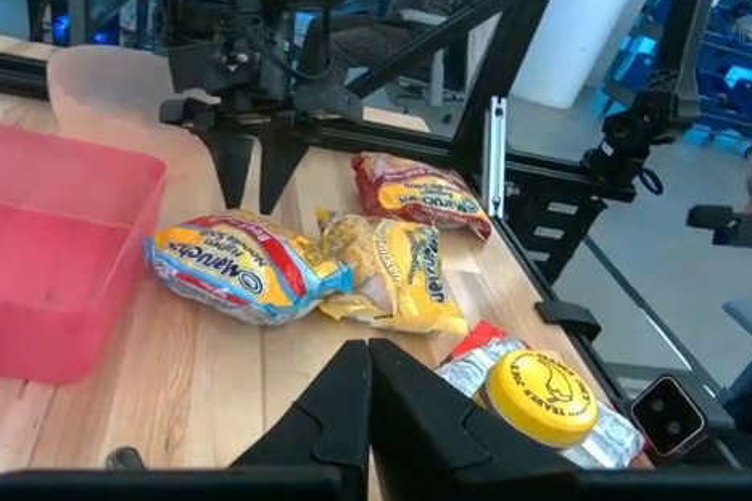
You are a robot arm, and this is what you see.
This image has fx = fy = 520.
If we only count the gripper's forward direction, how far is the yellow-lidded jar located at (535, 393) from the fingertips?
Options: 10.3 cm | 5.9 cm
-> 10.3 cm
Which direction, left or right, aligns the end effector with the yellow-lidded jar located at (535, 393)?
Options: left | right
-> right
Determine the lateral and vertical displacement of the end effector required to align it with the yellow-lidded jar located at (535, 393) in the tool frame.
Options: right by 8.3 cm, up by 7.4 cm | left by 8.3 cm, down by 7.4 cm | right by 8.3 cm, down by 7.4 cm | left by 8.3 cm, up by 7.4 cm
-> right by 8.3 cm, down by 7.4 cm
